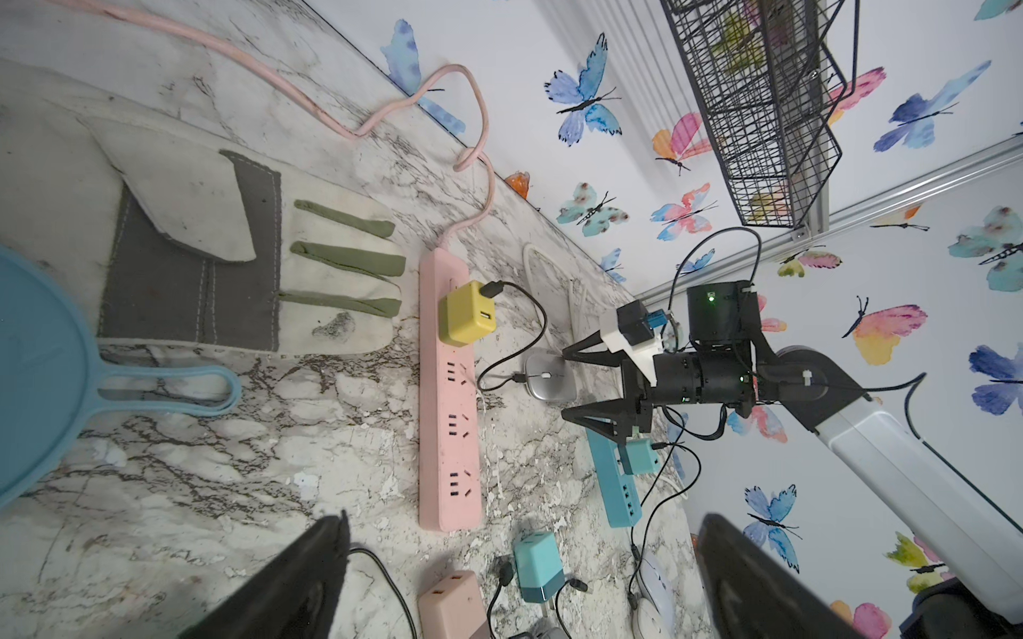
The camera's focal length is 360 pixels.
- object width the yellow charger: 5 centimeters
